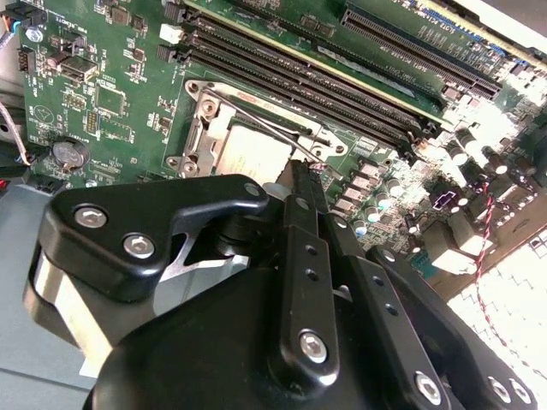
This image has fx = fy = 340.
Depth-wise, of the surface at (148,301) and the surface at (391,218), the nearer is the surface at (148,301).
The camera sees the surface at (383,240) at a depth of 0.256 m.
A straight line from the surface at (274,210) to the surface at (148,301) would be 0.056 m long.
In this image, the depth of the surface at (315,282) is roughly 0.081 m.
